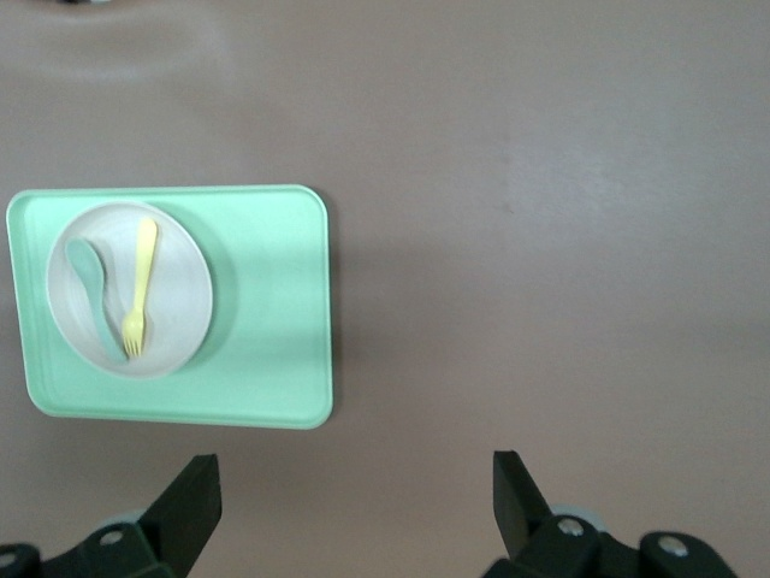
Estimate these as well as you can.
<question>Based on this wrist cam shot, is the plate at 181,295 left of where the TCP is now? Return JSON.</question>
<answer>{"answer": true}</answer>
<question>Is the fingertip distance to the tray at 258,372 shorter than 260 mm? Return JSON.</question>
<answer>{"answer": false}</answer>
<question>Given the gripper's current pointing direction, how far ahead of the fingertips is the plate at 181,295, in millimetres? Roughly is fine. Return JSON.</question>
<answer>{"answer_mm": 362}</answer>
